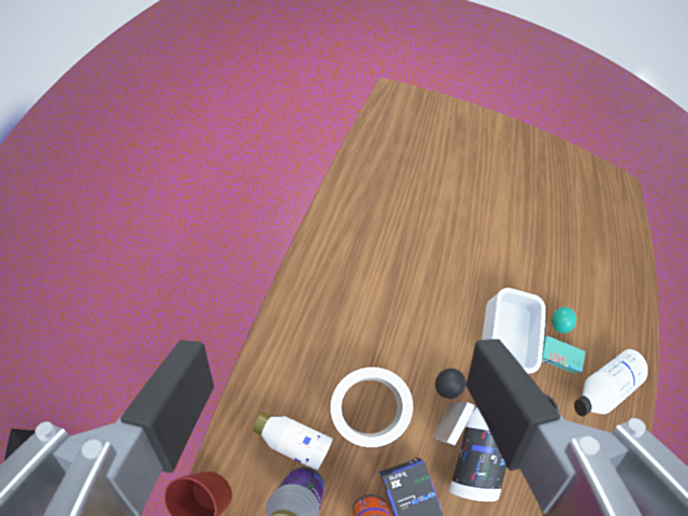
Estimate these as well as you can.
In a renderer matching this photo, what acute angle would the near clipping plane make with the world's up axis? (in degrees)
65
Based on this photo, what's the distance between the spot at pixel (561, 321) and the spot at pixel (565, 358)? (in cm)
6
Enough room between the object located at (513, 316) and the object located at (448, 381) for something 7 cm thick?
No
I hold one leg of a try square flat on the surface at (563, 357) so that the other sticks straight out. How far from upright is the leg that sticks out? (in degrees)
1
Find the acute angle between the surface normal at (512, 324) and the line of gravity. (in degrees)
0
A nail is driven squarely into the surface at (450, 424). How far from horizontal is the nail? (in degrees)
1
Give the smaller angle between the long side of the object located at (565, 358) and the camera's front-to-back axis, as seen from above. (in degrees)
66
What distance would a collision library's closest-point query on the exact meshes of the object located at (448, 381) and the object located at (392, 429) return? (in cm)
4
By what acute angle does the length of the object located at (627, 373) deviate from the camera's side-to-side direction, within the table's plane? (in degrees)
17
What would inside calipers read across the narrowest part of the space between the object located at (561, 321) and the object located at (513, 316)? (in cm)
3
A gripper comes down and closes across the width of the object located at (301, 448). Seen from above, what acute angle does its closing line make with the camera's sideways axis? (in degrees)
66
